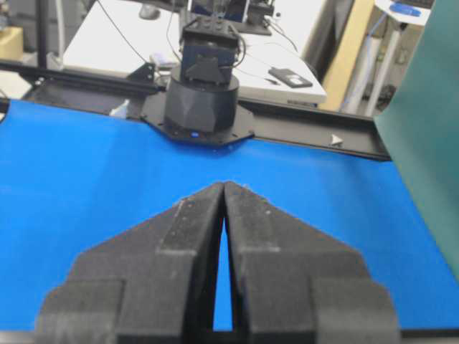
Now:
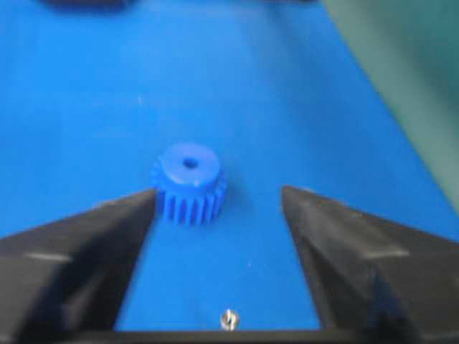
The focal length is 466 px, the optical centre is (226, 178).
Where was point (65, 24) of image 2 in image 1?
[188, 158]
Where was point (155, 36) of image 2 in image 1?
[257, 176]
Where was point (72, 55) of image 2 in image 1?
[191, 184]
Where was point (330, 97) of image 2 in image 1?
[404, 246]
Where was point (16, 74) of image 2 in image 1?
[149, 194]
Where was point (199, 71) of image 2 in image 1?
[292, 209]
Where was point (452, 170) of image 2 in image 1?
out of view
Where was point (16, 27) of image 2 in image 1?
[151, 156]
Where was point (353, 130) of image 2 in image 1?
[423, 279]
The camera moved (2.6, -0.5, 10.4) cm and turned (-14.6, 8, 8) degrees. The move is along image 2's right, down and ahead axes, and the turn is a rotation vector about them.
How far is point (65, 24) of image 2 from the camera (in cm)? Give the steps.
Same point in image 1: (188, 158)
Lens distortion: small
Without the rotation = (188, 158) rotated by (14.6, -8, -8) degrees = (107, 44)
Parallax in x = 107 − 65 = 42 px
Pixels from centre = 107 − 226 = -119 px
Depth = (focal length × move right − pixels from centre × move ahead) / parallax = (466 × 2.6 − (-119) × 10.4) / 42 = (1211.6 − (-1237.6)) / 42 = 2449.2 / 42 = 58.3 cm
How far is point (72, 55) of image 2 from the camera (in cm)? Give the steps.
Same point in image 1: (191, 184)
Lens distortion: small
Without the rotation = (191, 184) rotated by (14.6, -8, -8) degrees = (115, 72)
Parallax in x = 115 − 72 = 43 px
Pixels from centre = 115 − 226 = -111 px
Depth = (focal length × move right − pixels from centre × move ahead) / parallax = (466 × 2.6 − (-111) × 10.4) / 43 = (1211.6 − (-1154.4)) / 43 = 2366 / 43 = 55.0 cm
